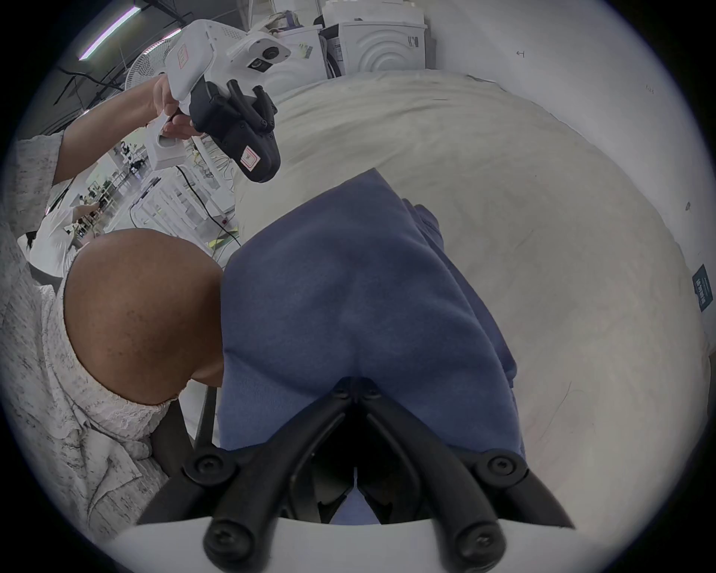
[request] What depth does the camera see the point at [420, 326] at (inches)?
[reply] The depth is 4.1 inches.
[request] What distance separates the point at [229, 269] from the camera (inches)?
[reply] Close to 6.2 inches.
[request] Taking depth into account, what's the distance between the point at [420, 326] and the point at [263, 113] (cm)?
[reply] Straight line: 22.4 centimetres.
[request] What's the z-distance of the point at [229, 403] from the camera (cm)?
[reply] Around 9.7 centimetres.
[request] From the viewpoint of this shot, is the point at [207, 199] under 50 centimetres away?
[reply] no
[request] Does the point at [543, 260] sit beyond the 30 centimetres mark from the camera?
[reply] no
